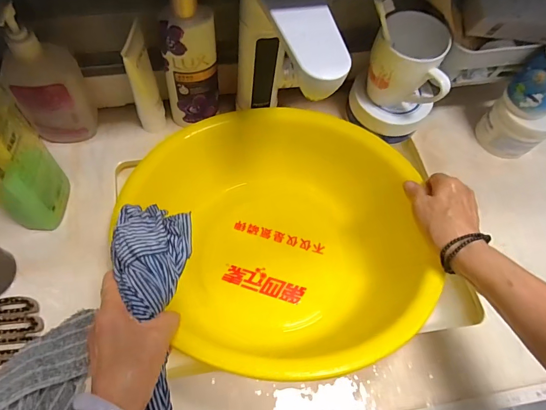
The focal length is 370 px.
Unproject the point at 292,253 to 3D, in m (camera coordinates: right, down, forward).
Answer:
(0.026, 0.069, 0.540)

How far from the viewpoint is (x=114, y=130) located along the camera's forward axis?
55.3cm

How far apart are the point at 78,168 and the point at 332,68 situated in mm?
388

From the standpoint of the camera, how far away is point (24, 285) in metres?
0.45

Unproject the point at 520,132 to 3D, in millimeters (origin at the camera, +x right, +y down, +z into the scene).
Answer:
(340, -101, 542)

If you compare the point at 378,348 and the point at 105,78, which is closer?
the point at 378,348

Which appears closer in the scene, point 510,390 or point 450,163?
point 510,390

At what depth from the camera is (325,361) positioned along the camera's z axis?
38.6 cm

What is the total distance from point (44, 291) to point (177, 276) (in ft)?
0.74

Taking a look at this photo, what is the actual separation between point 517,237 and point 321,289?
0.28 metres

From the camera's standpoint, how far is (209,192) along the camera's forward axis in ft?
1.78

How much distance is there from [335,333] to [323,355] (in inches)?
1.65

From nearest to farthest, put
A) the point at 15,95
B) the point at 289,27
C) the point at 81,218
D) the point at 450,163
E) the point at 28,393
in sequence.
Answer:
the point at 289,27 → the point at 28,393 → the point at 15,95 → the point at 81,218 → the point at 450,163

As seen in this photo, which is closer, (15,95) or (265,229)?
(15,95)

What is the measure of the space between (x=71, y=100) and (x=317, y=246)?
1.260 feet

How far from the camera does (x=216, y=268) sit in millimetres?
514

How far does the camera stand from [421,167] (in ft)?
1.91

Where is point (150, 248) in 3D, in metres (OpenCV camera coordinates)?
(-0.115, 0.041, 0.343)

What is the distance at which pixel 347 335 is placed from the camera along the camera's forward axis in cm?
41.5

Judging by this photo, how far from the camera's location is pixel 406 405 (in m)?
0.43

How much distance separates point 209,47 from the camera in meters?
0.45

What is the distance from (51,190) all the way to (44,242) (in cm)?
7.6

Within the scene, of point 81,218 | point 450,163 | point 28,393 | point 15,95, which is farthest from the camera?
point 450,163
